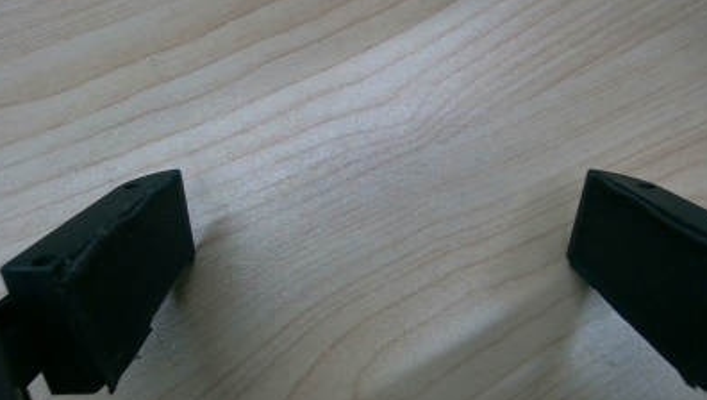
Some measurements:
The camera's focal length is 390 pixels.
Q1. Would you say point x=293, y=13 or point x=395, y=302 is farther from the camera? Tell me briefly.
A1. Point x=293, y=13.

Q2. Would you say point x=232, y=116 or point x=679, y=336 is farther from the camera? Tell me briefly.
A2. Point x=232, y=116.

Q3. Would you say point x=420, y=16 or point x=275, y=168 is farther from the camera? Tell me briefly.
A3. Point x=420, y=16.

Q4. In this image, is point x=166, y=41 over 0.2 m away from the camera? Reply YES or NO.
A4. NO

